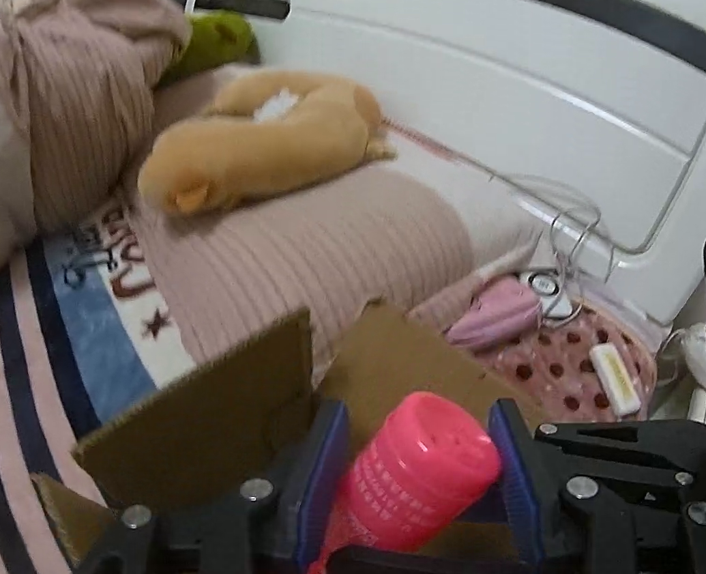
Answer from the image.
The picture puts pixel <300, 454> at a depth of 9.6 centimeters.
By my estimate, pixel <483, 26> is 49.9 centimeters from the camera.
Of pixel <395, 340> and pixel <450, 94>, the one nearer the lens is pixel <395, 340>.
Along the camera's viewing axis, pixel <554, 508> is 6.9 centimeters out.
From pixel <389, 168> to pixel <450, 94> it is 19.2 centimeters.
